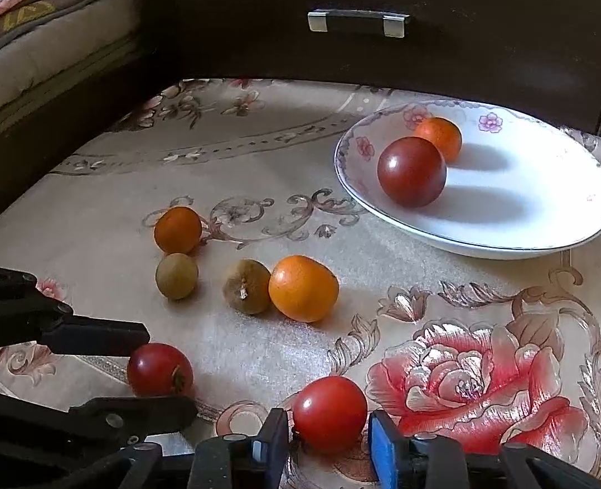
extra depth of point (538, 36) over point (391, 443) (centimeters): 17.8
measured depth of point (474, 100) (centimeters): 34.0
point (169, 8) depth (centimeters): 42.0
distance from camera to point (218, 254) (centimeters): 25.4
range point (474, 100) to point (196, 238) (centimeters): 27.0
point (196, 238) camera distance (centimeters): 25.2
